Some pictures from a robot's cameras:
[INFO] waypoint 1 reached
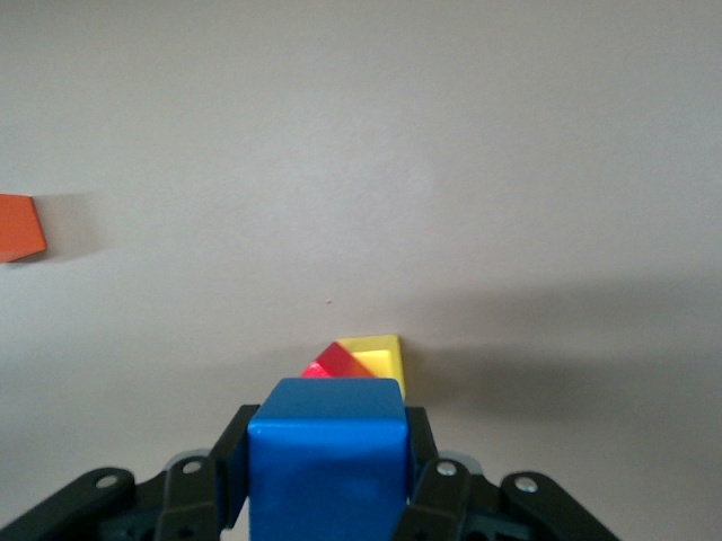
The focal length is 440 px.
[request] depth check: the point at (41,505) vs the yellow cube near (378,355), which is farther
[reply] The yellow cube near (378,355).
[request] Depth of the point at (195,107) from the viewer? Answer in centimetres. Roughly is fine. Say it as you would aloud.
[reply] Thirty-four centimetres.
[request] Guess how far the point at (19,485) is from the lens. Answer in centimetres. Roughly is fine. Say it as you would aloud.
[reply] Forty centimetres.
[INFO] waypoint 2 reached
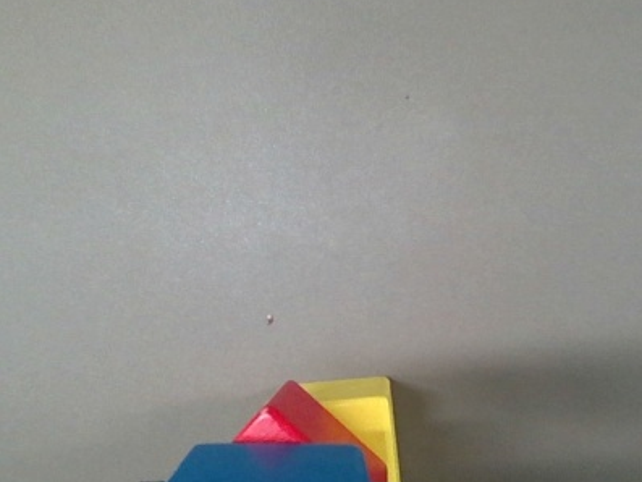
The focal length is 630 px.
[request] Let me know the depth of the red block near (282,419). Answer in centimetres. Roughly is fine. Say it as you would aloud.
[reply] Twenty centimetres.
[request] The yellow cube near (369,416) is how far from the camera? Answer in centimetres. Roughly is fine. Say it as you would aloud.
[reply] Twenty-three centimetres.
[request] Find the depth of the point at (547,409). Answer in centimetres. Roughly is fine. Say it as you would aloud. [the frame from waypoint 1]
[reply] Thirty-two centimetres.
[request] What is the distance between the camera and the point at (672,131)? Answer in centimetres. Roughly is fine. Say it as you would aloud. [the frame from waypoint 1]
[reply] Twenty-nine centimetres.
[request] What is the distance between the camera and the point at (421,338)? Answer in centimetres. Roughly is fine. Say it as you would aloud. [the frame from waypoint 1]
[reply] Thirty-three centimetres.
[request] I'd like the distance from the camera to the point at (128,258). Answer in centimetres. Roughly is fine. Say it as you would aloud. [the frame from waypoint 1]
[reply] Thirty-six centimetres.
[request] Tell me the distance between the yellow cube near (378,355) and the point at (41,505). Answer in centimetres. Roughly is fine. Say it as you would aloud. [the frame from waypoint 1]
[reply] Twenty-one centimetres.
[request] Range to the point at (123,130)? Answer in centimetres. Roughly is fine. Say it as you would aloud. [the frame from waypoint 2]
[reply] Twenty-nine centimetres.
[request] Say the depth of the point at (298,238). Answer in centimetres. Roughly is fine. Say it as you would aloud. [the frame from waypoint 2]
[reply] Twenty-eight centimetres.
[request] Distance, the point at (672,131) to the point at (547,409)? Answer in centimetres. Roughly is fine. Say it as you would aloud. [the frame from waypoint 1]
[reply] Twenty-one centimetres.
